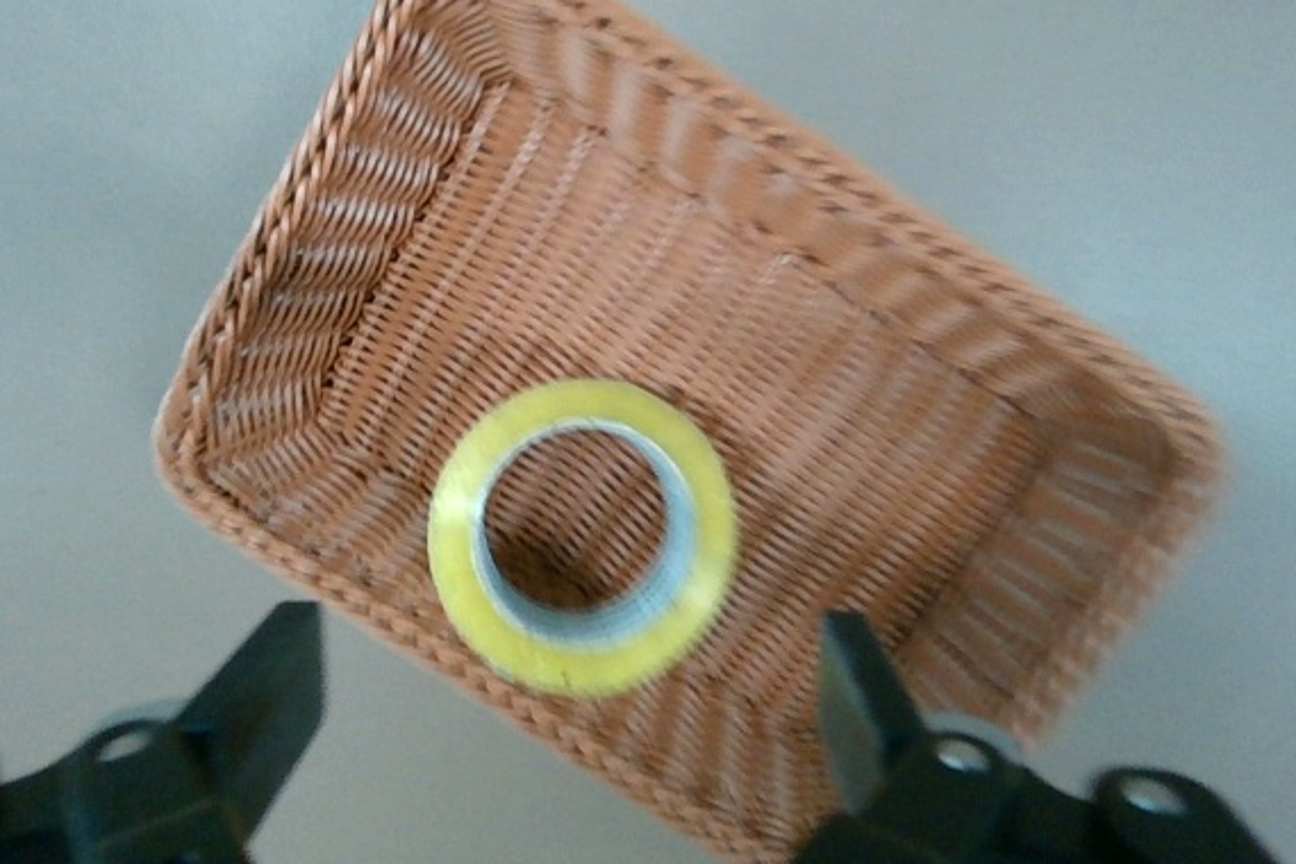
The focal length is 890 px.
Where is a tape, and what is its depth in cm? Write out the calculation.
Location: (583, 653)
Endpoints: (582, 380), (582, 694)
Size in pixels = 694 - 380 = 314 px
Physical size ≈ 10.4 cm
Depth = focal length * physical size / size in pixels = 890 * 10.4 / 314 = 29.5 cm
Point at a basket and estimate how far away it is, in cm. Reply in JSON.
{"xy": [521, 198], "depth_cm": 32.0}
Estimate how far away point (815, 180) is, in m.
0.26
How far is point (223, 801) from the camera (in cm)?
11.4
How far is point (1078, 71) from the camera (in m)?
0.30
